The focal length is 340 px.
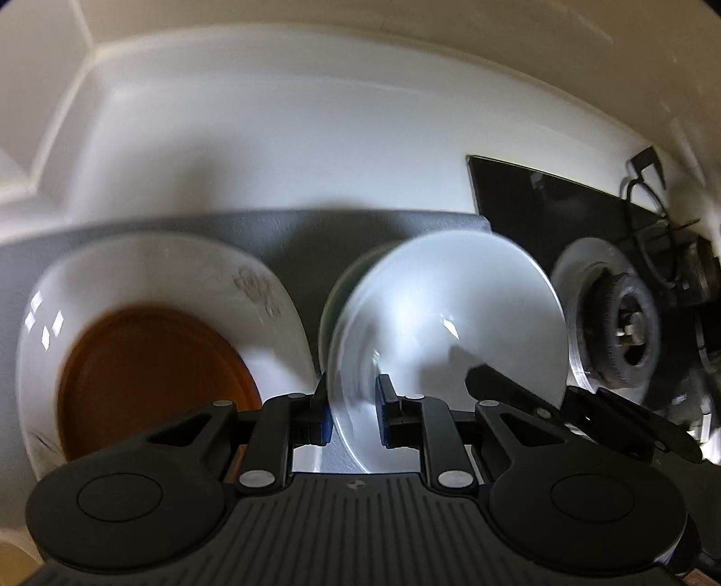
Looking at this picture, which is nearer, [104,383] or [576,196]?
[104,383]

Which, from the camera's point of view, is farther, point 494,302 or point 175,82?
point 175,82

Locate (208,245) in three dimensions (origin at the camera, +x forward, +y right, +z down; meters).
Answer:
(0.172, -0.082, -0.030)

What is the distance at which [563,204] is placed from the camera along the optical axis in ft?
0.96

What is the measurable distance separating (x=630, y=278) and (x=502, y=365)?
21.9 cm

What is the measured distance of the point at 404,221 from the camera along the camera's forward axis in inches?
9.26

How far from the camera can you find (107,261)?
156 millimetres

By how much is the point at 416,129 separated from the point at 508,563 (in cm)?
30.1

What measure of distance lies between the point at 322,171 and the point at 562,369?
0.20 m

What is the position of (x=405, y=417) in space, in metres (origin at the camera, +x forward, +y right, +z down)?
(0.097, 0.014, 0.035)

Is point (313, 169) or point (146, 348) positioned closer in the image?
point (146, 348)

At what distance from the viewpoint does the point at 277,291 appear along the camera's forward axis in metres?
0.18

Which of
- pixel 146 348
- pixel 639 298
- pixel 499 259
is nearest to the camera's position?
pixel 499 259

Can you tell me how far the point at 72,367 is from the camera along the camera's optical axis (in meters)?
0.15

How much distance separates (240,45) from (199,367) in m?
0.25

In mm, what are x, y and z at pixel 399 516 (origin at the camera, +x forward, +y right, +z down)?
(49, 7, 37)

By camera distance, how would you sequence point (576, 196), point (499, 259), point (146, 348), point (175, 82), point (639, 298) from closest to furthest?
point (499, 259), point (146, 348), point (175, 82), point (639, 298), point (576, 196)

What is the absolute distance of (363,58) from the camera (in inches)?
9.45

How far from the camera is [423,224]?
0.783 feet

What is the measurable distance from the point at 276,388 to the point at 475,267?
11.8cm

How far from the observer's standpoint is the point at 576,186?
12.05 inches

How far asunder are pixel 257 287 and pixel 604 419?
0.685ft

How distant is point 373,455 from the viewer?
0.13m
